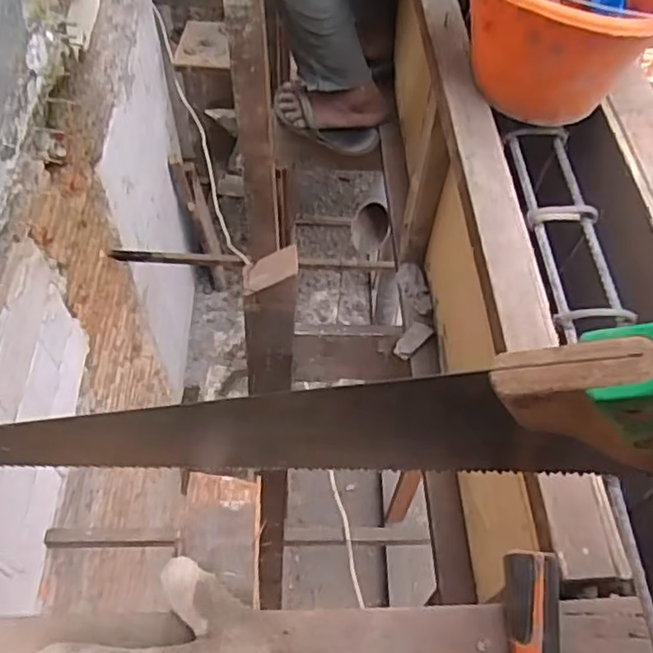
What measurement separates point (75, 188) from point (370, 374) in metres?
1.437

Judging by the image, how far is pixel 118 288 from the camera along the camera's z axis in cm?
266.4

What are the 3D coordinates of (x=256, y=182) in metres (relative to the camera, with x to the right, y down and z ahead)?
(-0.156, -0.328, 1.446)

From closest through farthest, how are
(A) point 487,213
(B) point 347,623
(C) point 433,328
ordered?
(B) point 347,623 < (A) point 487,213 < (C) point 433,328

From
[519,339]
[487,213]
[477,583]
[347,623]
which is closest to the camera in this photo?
[347,623]

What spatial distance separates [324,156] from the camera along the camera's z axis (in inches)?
54.89

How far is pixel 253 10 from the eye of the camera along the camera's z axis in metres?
1.092

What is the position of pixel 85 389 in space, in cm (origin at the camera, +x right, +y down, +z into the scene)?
(-84.3, 21.2, 230.9)

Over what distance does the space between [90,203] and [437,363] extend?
1.712 meters

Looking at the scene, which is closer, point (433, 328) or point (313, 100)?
point (433, 328)

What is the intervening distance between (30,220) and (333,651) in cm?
158.7

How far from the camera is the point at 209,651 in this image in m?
0.391

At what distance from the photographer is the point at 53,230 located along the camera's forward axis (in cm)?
195.1

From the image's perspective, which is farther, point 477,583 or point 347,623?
point 477,583

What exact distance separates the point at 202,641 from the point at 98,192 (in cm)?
223.2

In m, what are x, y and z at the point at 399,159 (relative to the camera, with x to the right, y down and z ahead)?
(0.138, -0.319, 1.206)

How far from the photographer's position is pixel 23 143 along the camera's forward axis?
1.624m

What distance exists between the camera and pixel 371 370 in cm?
111.4

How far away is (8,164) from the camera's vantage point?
1552mm

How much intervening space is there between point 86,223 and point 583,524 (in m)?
2.076

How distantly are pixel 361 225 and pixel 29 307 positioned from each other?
95.0 cm

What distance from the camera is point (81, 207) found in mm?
2180
